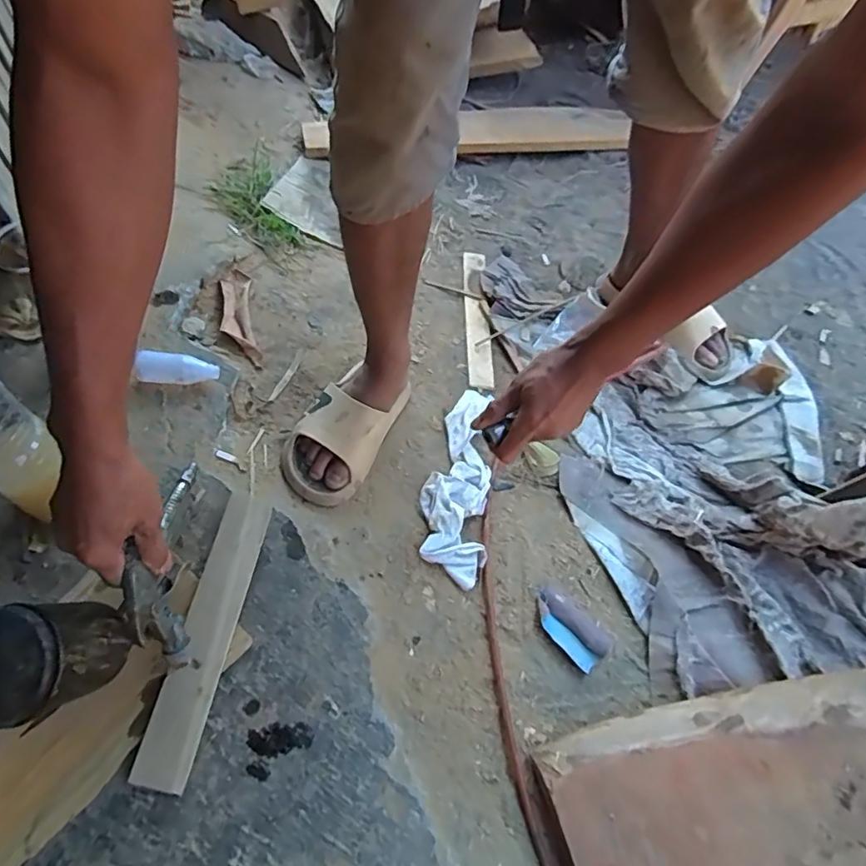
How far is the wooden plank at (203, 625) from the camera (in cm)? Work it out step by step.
Edges: (254, 494), (154, 791)
Actual size ≈ 32.2 cm
Size in the image = sqrt((254 - 154)^2 + (791 - 494)^2) = 313 px
Focal length ≈ 550 px
Depth = focal length * actual size / size in the image = 550 * 32.2 / 313 = 56.6 cm
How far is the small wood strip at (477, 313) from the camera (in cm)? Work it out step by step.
Edges: (472, 252), (481, 390)
Actual size ≈ 24.4 cm
Size in the image = sqrt((481 - 472)^2 + (390 - 252)^2) = 138 px
Depth = focal length * actual size / size in the image = 550 * 24.4 / 138 = 97.2 cm
